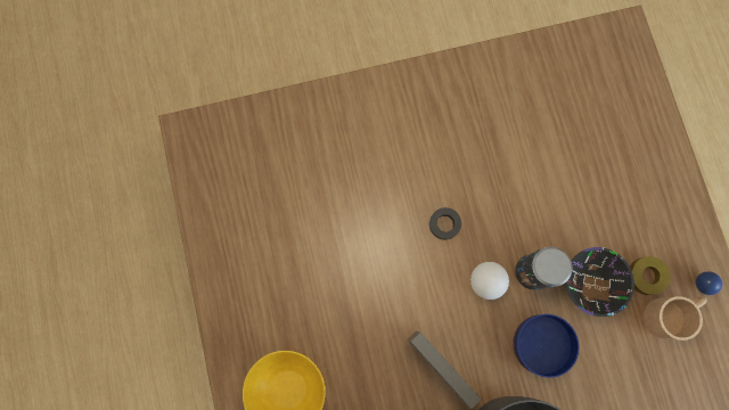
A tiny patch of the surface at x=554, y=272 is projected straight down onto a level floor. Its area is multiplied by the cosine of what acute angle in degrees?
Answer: 0
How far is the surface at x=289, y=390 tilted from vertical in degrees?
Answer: 90
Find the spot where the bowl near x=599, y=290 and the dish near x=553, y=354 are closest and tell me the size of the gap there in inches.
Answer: 1.2
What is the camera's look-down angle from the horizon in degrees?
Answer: 79
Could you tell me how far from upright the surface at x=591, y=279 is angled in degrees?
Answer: 90
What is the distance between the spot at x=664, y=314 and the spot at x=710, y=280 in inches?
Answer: 3.8
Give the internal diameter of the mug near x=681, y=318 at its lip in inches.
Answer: 2.6
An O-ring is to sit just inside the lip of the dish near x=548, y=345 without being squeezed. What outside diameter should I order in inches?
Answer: 4.1
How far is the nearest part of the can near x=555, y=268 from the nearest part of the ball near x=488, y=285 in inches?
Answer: 0.9
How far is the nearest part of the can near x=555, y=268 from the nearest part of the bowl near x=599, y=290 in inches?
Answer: 0.5
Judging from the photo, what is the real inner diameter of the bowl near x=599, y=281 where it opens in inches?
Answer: 4.4
